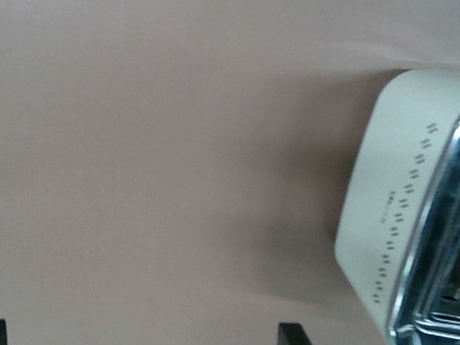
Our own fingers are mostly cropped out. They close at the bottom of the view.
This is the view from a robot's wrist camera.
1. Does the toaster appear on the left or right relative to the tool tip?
Right.
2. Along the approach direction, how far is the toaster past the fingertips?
0.191 meters.
